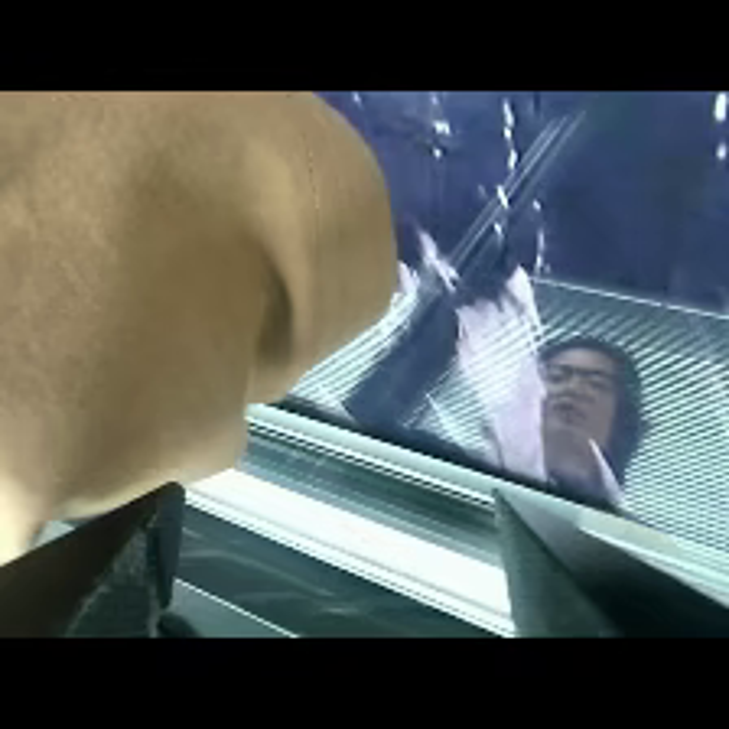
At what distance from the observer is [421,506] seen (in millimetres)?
275

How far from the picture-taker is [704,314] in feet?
0.560

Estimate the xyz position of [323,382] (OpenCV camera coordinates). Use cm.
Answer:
(0.2, -0.8, 25.5)

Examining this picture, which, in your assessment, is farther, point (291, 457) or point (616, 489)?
point (291, 457)

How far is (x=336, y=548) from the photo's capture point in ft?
1.073

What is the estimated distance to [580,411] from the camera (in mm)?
207

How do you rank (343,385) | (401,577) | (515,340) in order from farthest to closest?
(401,577) → (343,385) → (515,340)

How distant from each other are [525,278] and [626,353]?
1.24 inches

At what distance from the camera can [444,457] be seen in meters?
0.250

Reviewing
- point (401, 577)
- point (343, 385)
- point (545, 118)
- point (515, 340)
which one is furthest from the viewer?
point (401, 577)

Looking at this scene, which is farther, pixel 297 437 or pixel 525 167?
pixel 297 437

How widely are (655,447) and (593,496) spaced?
0.030 m

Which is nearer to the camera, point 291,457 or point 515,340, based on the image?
point 515,340

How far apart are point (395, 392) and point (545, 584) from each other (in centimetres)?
9.0

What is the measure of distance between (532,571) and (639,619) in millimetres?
42

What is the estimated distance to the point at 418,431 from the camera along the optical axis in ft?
0.814

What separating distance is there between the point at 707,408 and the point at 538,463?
0.181 feet

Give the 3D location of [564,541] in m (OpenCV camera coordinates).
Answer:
(0.054, 0.030, 0.162)

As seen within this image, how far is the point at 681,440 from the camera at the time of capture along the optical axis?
0.646 feet

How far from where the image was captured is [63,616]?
126 mm

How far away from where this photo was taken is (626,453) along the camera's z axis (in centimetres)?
21.0

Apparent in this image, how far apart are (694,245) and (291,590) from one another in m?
0.259

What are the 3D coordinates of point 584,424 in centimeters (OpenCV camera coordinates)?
(7.5, 0.6, 21.0)
